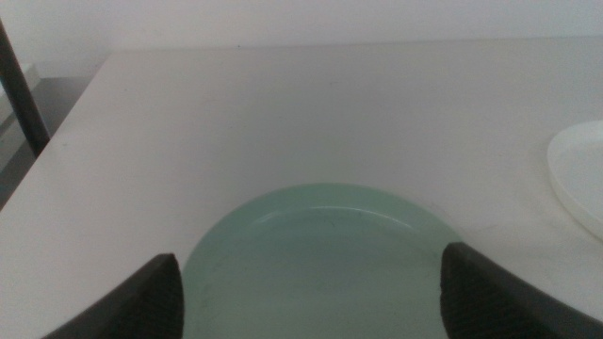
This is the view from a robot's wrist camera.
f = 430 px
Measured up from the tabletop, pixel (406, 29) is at 0.8 inches.
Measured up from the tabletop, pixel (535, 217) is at 0.0 inches.
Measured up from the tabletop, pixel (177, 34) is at 0.9 inches.
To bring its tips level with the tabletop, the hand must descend 5.0 inches.
